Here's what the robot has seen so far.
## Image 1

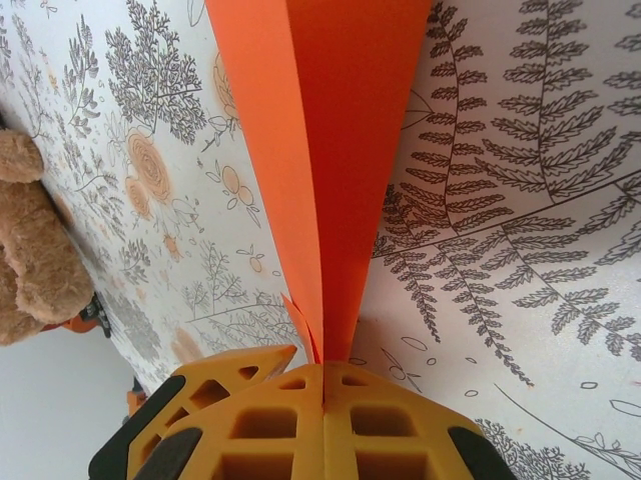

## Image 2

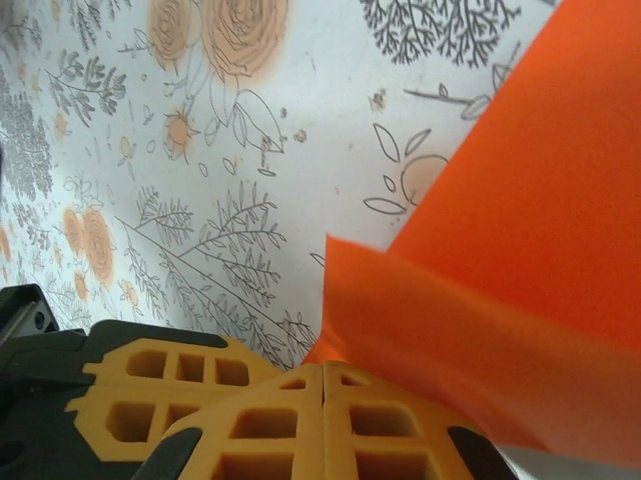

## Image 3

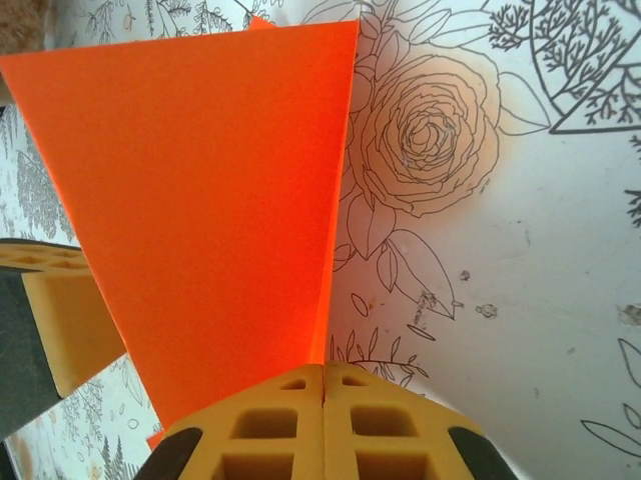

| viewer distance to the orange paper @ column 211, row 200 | 0.097 m |
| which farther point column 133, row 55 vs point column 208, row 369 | point column 208, row 369 |
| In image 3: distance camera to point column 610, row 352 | 0.074 m |
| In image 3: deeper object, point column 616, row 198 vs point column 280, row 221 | point column 280, row 221 |
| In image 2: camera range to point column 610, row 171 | 0.059 m |
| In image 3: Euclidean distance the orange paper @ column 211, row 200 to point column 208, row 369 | 0.048 m |
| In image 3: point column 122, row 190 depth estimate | 0.091 m |
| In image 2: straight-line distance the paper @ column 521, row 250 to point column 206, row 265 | 0.115 m |
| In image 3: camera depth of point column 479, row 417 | 0.090 m |
